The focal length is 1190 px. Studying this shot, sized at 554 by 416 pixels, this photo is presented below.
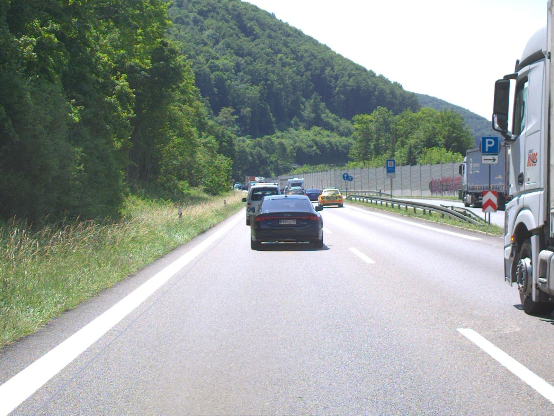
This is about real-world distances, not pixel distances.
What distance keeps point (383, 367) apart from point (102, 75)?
35.9 metres

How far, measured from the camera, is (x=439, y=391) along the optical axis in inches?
357

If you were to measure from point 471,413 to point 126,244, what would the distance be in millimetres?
15720

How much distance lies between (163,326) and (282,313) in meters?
2.02

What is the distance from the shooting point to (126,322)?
13688 millimetres

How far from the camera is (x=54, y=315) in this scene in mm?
13561

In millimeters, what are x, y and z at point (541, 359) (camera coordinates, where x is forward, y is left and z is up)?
(10991, -2444, -1392)

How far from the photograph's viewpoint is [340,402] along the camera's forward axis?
858 centimetres

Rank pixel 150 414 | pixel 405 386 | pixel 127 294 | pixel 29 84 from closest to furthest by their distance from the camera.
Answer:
1. pixel 150 414
2. pixel 405 386
3. pixel 127 294
4. pixel 29 84

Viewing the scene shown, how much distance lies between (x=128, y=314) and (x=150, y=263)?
870cm

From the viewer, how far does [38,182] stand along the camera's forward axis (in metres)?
27.6

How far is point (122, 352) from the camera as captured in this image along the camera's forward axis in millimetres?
11174

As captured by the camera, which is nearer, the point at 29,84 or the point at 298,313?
the point at 298,313

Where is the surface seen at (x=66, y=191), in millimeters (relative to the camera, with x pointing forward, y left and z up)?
(33310, 5902, 451)

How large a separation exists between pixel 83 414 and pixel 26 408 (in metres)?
0.53

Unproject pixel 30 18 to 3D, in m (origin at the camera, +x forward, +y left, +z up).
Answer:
(30.45, 6.33, 4.83)

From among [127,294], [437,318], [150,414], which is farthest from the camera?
[127,294]

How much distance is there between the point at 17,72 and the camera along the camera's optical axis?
28769 millimetres

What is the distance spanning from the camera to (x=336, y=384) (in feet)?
30.8

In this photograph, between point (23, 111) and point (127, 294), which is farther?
point (23, 111)

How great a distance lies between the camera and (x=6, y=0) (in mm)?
27432

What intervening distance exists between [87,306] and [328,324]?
11.8 ft
